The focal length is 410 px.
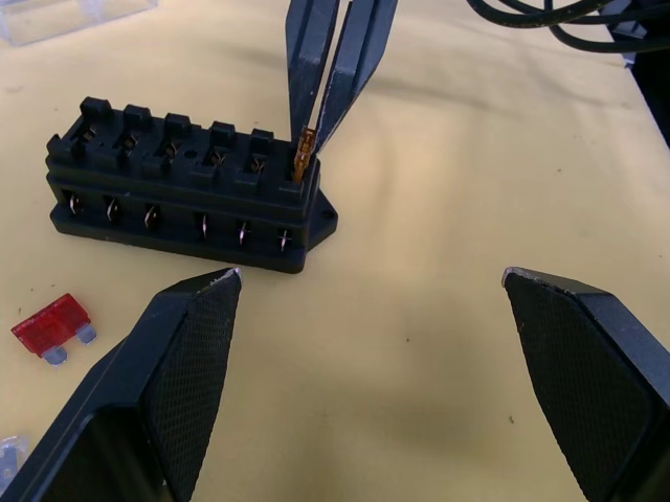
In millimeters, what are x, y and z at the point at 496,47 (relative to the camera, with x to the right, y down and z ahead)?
(121, -147, 304)

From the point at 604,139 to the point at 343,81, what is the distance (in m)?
0.192

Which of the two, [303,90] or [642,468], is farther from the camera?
[303,90]

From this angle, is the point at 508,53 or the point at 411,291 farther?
the point at 508,53

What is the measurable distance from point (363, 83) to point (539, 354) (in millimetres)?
101

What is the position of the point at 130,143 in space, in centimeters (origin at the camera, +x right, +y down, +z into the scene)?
(-7.8, -4.0, 16.0)

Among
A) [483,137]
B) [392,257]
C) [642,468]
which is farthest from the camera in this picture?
[483,137]

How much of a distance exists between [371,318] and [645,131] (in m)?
0.232

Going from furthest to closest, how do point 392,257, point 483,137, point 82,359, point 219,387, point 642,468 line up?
point 483,137
point 392,257
point 82,359
point 219,387
point 642,468

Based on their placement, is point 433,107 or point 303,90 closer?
point 303,90

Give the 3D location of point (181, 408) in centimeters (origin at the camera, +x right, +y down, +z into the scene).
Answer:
(-2.5, 2.7, 6.8)

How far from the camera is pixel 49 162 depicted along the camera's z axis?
0.144m

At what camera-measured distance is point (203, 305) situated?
0.259 ft

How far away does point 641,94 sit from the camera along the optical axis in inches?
11.21

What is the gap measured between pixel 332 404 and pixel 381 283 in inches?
2.10

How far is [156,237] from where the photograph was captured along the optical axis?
0.154m

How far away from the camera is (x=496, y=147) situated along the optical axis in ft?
0.751

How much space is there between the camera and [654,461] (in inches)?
2.27

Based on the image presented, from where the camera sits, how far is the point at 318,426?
0.125 metres

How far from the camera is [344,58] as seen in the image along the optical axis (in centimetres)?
13.9

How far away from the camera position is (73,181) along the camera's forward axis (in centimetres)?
14.8

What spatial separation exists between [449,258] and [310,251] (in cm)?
5.9

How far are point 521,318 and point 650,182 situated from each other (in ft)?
0.622
